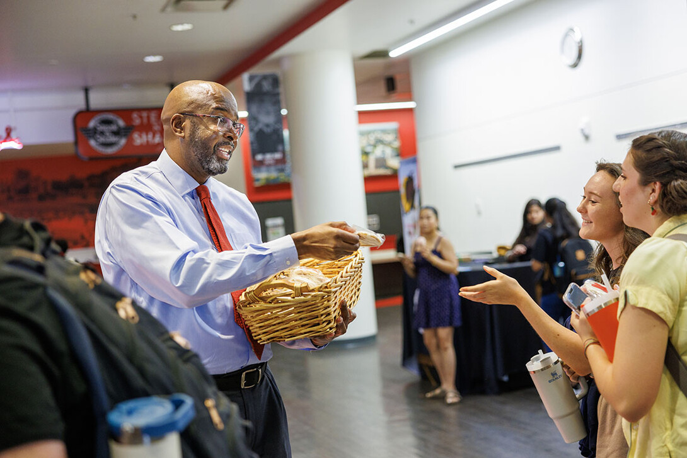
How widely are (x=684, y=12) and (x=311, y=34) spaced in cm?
365

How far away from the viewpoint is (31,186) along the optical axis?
1199 cm

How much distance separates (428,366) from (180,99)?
15.2 feet

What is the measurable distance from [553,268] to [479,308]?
28.5 inches

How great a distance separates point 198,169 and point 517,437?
335 cm

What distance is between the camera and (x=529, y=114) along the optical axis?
721 cm

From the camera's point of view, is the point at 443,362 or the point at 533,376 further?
the point at 443,362

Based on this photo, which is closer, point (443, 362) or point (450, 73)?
point (443, 362)

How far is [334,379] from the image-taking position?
6.85 meters

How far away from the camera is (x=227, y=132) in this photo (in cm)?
209

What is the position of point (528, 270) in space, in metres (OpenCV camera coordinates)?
(1.56, 0.35, 5.84)

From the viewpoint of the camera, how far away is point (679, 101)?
550 cm

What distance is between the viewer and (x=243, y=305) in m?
1.80

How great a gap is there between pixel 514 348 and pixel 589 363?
13.6 ft

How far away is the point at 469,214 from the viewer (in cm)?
836

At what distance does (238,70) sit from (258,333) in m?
8.14

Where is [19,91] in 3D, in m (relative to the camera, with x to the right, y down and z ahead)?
(-4.84, -2.05, 10.34)

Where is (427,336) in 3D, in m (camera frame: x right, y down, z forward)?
(0.70, 0.89, 5.78)

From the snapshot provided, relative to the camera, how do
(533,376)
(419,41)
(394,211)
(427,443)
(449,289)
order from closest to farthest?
(533,376), (427,443), (449,289), (419,41), (394,211)

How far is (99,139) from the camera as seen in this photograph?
10055 mm

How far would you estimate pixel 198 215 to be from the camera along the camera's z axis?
6.71 feet

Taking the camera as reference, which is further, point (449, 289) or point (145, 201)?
point (449, 289)

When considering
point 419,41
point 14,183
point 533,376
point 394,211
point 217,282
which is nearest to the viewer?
point 217,282
